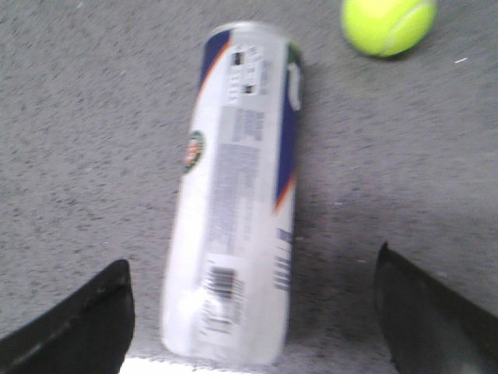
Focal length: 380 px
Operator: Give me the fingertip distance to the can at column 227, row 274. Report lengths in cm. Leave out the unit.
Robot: 9.2
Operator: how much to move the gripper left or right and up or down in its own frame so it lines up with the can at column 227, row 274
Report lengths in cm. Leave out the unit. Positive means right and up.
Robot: [-1.4, -4.9]
